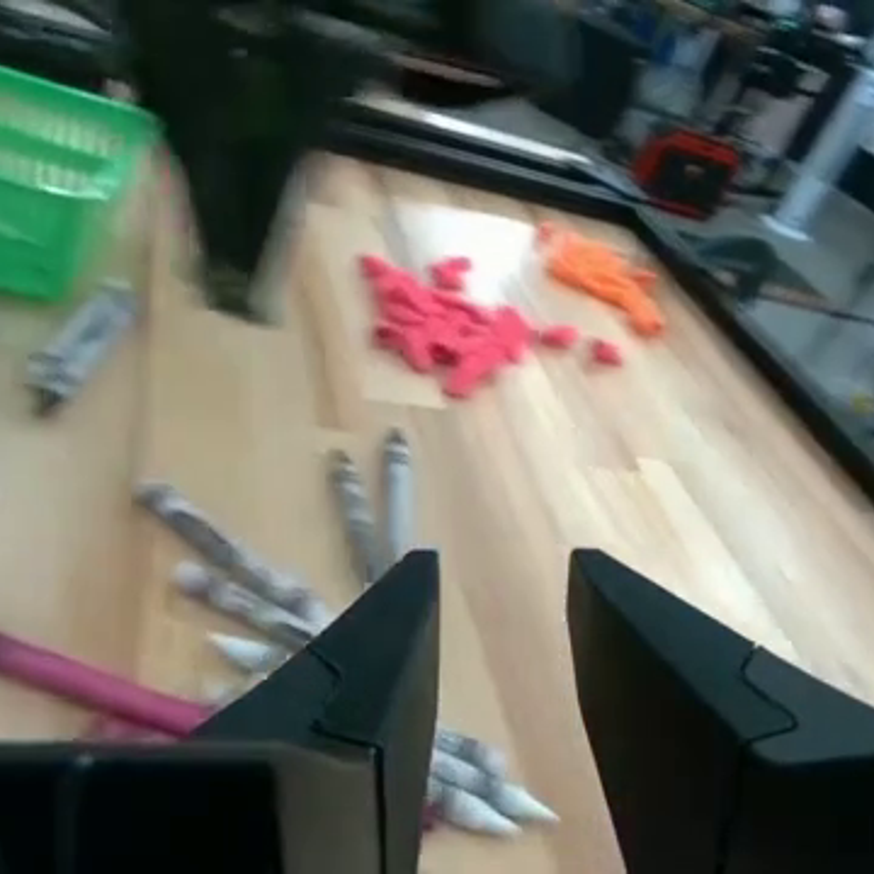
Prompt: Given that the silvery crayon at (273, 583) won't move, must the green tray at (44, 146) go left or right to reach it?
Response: Right.

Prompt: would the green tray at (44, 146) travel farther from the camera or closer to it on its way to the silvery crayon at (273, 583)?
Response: Closer.

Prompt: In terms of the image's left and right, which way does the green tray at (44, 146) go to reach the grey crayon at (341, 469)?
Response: Right.

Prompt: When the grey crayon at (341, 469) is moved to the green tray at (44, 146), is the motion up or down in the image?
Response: Up.

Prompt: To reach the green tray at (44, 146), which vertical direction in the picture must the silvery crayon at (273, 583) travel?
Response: Up.

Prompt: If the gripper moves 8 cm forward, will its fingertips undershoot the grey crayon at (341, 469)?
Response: Yes.

